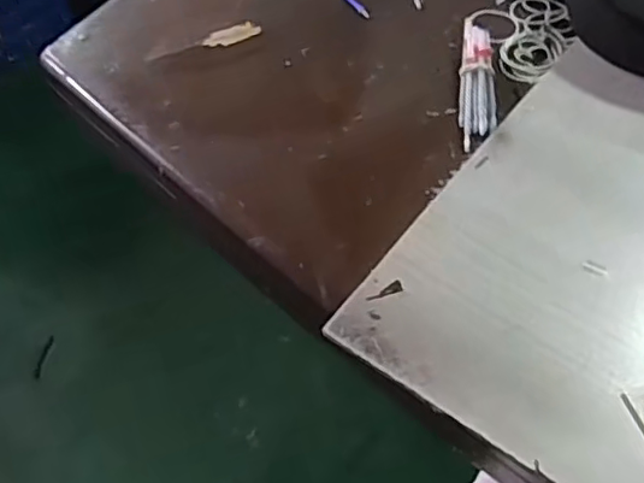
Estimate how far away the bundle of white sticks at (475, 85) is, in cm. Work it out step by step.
Endpoints: (469, 17), (469, 153)
Actual size ≈ 11.7 cm
Apparent size = 153 − 17 = 136 px
Focal length ≈ 700 px
Depth = focal length × actual size ÷ apparent size = 700 × 11.7 ÷ 136 = 60.2 cm
